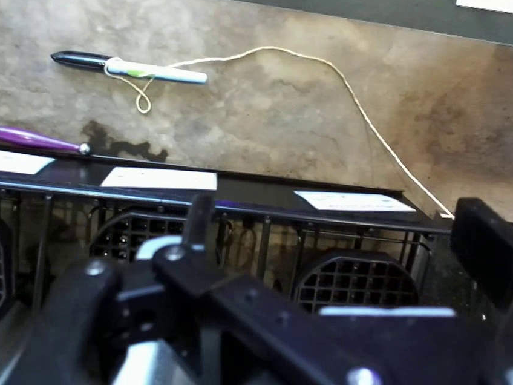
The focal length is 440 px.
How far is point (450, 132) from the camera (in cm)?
44.6
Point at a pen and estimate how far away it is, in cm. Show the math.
Location: (80, 60)
Edges: (52, 55), (205, 82)
Size in pixels = √((205 - 52)² + (82 - 55)²) = 155 px
Real size ≈ 13.5 cm
Depth = focal length × real size / size in pixels = 440 × 13.5 / 155 = 38.3 cm
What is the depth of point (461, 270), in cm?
46.2
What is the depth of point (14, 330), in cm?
42.6
